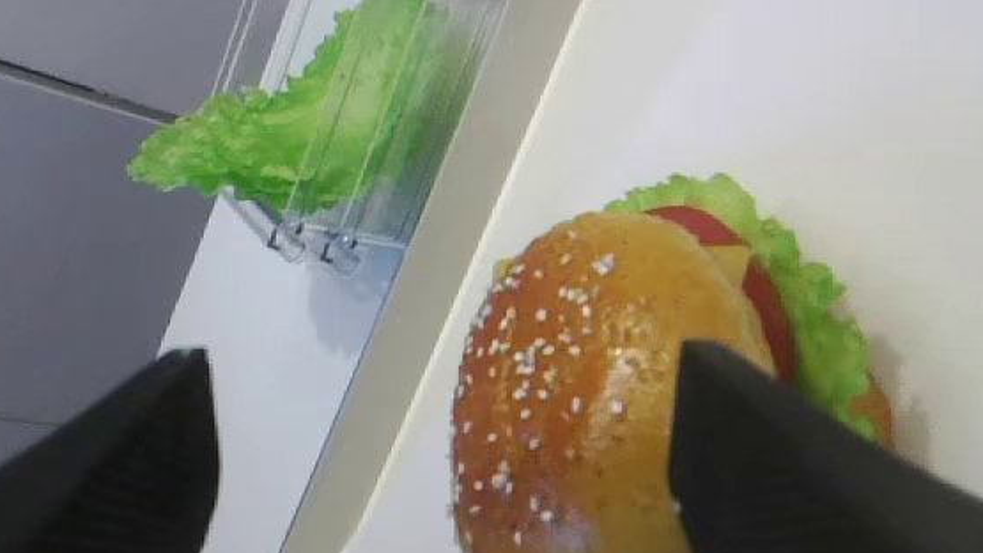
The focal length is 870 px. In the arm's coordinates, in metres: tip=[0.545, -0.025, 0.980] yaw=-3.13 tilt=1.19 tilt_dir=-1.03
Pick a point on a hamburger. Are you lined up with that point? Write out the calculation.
Hamburger: at (643, 459)
Where the gripper would land if it went straight down: (670, 499)
Gap right in the picture ≈ -0.003 m
Gap up in the picture ≈ 0.007 m
Picture right, in the arm's axes = (cos(yaw), sin(yaw)) = (cos(-3.13), sin(-3.13)) = (-1.000, -0.012)
Picture up, in the arm's axes = (-sin(yaw), cos(yaw)) = (0.012, -1.000)
Move = gap right × picture right + gap up × picture up = -0.003 × (-1.000, -0.012) + 0.007 × (0.012, -1.000) = (0.003, -0.007) m
Target = tip + move = (0.545, -0.025) + (0.003, -0.007) = (0.548, -0.032) m
Distance to move = √(0.003² + (-0.007)²) = 0.008 m
Lined up (within 0.02 m)? 0.008 < 0.02, so yes
